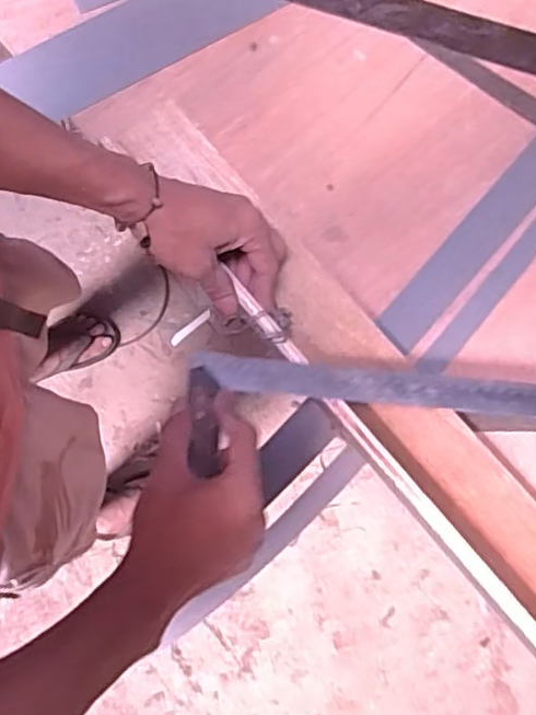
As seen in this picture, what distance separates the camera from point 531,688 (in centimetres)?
155.3

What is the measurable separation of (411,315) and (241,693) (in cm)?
108.4

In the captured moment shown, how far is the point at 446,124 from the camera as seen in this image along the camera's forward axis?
1.986 ft

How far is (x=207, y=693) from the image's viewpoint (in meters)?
1.415

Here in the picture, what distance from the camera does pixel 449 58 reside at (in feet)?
1.996

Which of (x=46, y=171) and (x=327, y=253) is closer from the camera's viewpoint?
(x=46, y=171)

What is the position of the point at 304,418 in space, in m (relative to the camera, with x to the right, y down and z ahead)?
(0.027, 0.045, 0.591)

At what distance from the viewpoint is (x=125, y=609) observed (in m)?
0.433

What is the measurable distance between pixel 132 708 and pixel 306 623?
1.239 ft

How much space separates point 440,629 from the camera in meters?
1.499

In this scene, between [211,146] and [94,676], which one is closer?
[94,676]

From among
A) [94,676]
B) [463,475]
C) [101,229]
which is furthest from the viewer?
[101,229]

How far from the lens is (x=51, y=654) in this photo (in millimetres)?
412

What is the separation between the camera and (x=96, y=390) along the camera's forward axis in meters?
1.365

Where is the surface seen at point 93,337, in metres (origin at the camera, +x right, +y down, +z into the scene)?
(-0.372, -0.048, 1.324)

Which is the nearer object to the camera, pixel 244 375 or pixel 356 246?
pixel 244 375

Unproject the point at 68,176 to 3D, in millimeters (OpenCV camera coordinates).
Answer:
(-133, -121, 394)

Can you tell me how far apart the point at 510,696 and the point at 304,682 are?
41.4cm

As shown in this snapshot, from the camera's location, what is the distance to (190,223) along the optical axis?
1.495ft

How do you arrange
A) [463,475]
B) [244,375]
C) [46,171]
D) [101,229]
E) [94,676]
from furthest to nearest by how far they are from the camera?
[101,229] → [463,475] → [244,375] → [94,676] → [46,171]

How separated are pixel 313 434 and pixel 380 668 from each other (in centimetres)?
104.1

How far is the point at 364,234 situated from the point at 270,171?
0.338 feet

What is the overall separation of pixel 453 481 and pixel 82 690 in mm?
322
